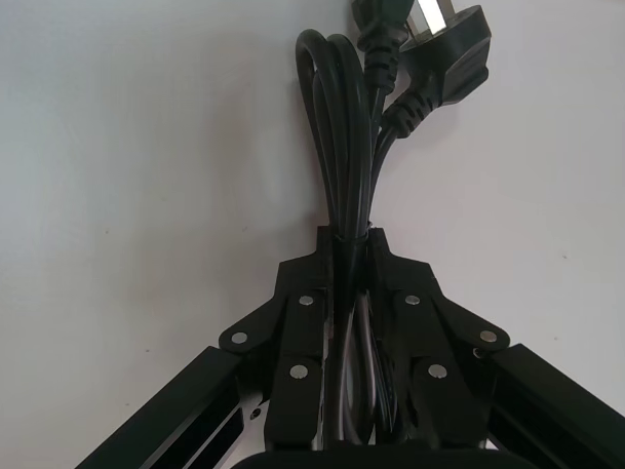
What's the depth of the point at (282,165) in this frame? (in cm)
The camera is 17.4cm from the point at (282,165).

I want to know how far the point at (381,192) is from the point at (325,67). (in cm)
About 6.1cm apart.

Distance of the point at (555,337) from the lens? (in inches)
Roughly 8.7in.

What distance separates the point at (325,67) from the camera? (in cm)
The camera is 13.9cm from the point at (325,67).

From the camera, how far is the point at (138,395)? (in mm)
It's about 154mm away.

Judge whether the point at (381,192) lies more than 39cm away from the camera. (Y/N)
N

